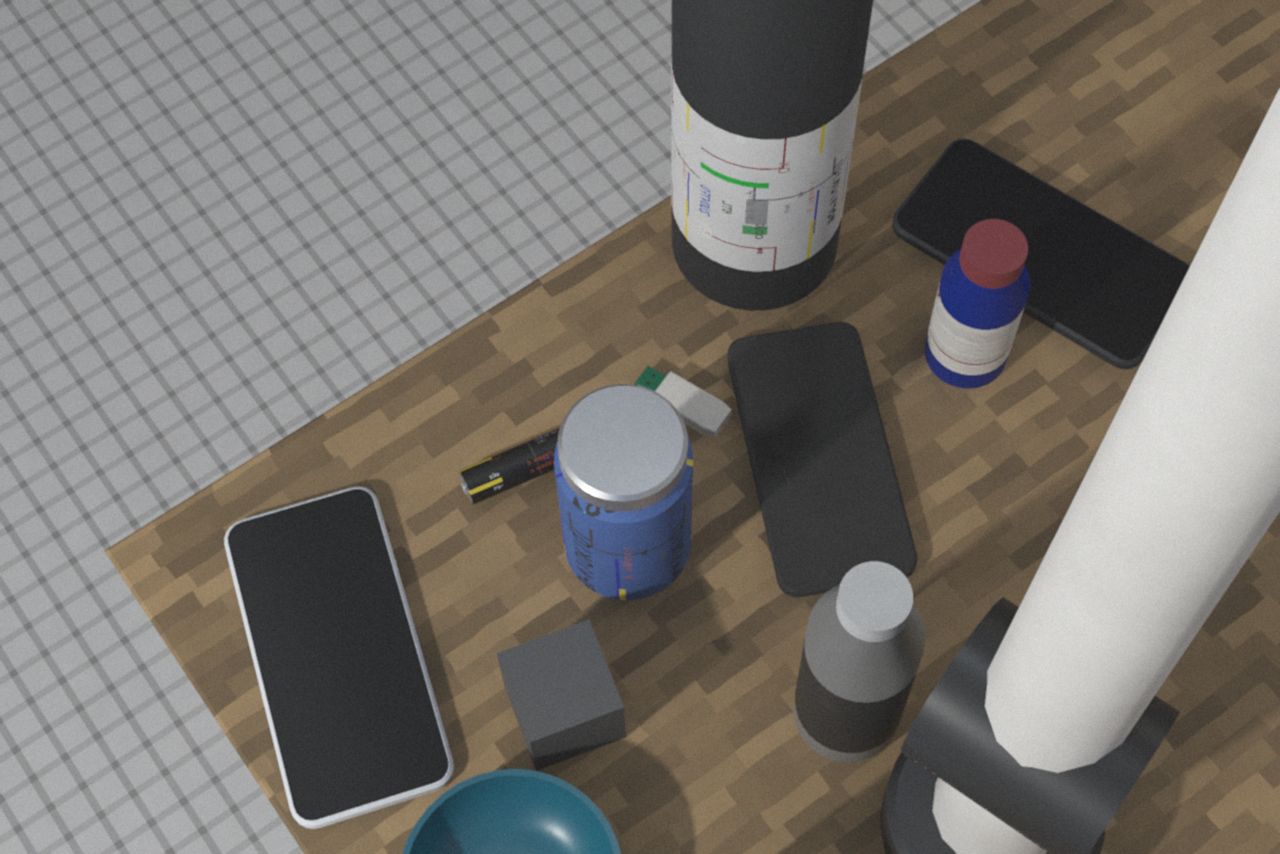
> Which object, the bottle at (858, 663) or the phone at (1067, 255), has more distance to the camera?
phone
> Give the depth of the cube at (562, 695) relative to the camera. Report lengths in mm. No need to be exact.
886
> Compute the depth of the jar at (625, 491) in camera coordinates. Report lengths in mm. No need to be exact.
849
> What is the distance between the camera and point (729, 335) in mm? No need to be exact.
1018
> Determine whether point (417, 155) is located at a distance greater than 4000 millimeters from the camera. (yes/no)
No
